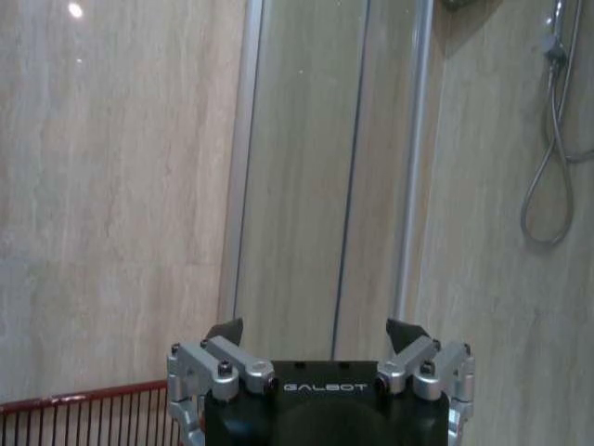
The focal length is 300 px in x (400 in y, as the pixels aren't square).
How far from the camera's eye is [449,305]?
1.155 metres

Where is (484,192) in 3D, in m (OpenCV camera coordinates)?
(0.670, -0.091, 1.093)

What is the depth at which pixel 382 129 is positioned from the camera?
0.440m

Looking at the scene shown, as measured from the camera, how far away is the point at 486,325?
41.29 inches

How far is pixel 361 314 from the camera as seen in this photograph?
445 mm

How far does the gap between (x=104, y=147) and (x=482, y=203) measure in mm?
1168

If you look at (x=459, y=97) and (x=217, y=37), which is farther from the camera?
(x=459, y=97)

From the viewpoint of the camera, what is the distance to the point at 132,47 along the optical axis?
2.049 feet

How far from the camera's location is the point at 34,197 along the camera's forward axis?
55.9 cm

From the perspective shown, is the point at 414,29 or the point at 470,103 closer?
the point at 414,29

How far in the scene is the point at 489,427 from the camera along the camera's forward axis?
101.6 centimetres

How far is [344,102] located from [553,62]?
85.8 cm

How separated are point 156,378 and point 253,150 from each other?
466 millimetres

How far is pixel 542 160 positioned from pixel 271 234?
0.914 meters

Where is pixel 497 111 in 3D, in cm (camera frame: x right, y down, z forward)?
(71.2, -31.0, 108.0)

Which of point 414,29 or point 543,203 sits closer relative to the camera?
point 414,29

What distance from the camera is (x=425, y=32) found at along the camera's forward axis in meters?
0.420

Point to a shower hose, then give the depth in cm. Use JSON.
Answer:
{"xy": [558, 110], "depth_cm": 93.4}
